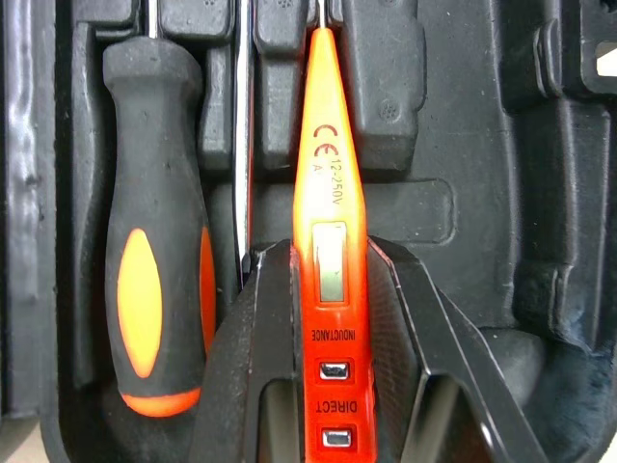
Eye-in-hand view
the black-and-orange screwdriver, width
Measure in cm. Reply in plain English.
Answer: 2.1 centimeters or so.
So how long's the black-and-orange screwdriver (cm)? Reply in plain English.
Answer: It comes to about 8.1 centimeters.
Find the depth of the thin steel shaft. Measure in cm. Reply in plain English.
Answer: 9.2 centimeters.
